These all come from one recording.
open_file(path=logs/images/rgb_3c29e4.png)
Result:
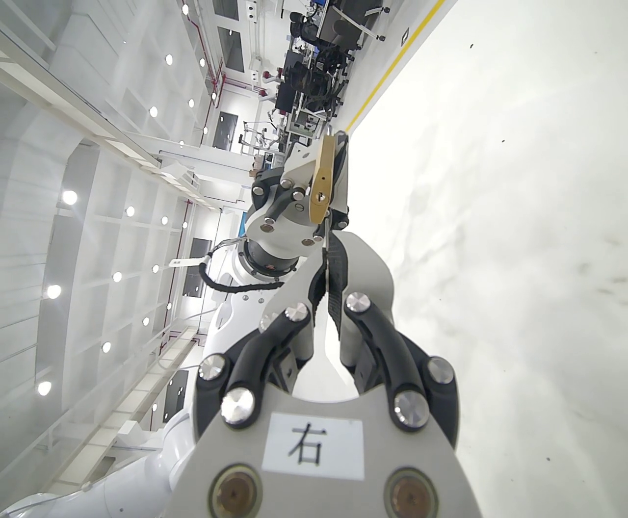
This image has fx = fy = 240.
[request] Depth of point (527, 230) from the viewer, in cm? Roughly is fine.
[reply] 17 centimetres
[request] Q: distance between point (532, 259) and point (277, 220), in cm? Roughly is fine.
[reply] 19 centimetres
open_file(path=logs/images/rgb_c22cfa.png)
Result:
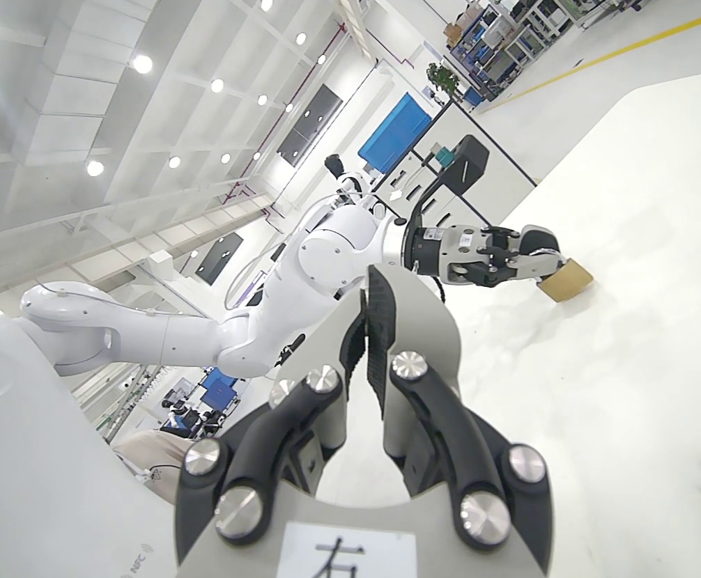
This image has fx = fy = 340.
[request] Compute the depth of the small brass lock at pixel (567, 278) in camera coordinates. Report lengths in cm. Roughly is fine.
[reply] 34 centimetres
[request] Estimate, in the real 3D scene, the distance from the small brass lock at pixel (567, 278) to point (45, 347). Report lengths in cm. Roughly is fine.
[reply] 67 centimetres
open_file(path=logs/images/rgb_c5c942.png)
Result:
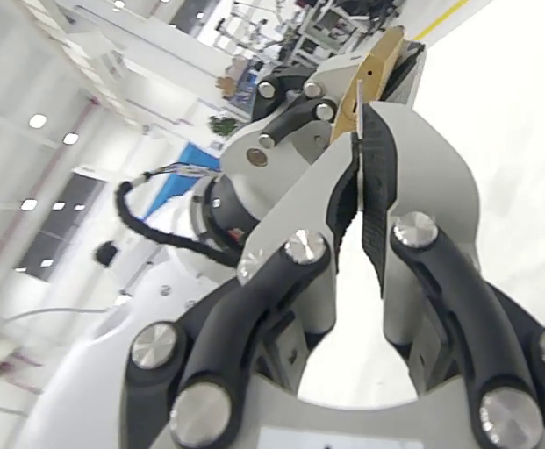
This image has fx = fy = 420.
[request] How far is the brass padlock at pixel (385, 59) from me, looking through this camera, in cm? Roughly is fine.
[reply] 14 centimetres
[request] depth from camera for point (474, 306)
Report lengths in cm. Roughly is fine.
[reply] 7 centimetres
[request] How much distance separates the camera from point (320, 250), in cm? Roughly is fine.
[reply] 9 centimetres
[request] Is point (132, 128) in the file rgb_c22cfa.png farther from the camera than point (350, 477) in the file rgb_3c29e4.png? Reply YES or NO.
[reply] YES
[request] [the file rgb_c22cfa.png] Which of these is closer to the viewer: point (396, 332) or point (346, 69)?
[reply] point (396, 332)
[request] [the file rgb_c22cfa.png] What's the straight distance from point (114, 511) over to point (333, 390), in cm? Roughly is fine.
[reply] 40 centimetres
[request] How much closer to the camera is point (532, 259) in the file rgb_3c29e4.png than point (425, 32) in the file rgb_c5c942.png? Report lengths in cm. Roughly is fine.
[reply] 258 centimetres
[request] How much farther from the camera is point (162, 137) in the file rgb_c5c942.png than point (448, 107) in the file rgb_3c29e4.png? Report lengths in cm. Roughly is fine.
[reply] 599 centimetres
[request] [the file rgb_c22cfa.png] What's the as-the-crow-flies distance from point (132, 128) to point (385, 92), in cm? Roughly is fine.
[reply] 384 centimetres
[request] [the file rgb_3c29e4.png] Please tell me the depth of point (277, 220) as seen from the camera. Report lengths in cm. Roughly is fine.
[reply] 20 centimetres
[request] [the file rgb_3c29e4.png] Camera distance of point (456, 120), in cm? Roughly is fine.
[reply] 26 centimetres
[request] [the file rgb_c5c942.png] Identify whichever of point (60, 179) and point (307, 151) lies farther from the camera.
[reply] point (60, 179)
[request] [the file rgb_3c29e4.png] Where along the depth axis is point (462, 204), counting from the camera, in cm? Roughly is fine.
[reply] 24 centimetres
